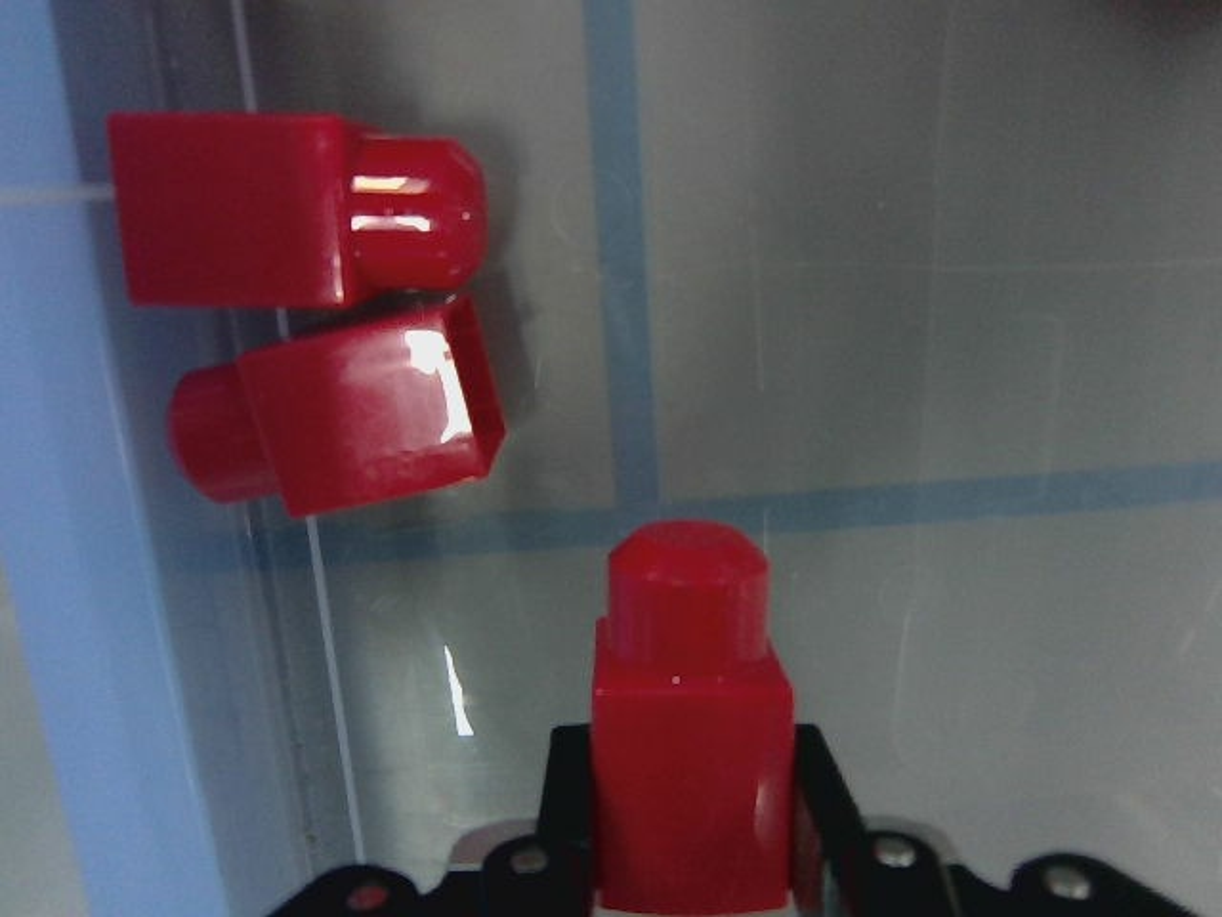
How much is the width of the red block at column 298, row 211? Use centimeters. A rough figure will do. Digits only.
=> 3
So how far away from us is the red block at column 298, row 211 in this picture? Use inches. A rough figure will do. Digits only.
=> 6
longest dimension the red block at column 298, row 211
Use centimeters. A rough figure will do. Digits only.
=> 6
